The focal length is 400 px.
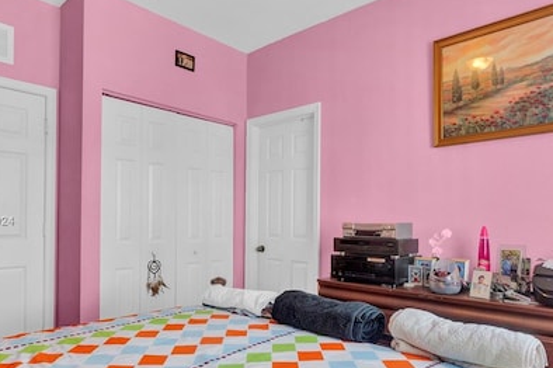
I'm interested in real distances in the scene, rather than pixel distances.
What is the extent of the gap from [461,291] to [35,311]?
2.77 m

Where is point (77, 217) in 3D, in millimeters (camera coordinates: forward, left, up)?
(2703, 1325, -230)

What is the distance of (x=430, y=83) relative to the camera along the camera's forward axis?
257cm

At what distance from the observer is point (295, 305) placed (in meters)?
1.68

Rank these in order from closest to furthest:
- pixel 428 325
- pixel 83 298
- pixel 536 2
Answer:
pixel 428 325 < pixel 536 2 < pixel 83 298

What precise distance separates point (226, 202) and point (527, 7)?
8.29ft

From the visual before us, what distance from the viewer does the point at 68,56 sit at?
296cm

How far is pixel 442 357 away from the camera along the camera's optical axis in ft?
4.08

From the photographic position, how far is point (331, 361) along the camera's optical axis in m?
1.23

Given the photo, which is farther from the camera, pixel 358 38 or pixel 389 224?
pixel 358 38

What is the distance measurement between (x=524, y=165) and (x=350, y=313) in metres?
1.36

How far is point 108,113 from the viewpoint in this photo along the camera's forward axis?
9.62 ft

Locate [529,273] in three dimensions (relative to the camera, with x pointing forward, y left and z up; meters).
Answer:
(1.99, -1.29, -0.46)

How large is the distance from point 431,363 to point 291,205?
86.1 inches

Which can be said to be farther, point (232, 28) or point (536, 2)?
point (232, 28)

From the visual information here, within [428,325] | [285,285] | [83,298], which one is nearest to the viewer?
[428,325]

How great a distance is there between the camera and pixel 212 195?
3.53 meters

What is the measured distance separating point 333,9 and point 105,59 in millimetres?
1641

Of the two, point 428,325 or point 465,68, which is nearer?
point 428,325

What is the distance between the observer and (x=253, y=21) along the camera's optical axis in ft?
10.7

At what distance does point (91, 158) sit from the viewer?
277 centimetres

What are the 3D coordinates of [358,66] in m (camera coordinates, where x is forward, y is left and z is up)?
(2.94, -0.59, 0.82)

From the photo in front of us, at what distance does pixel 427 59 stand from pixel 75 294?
276cm
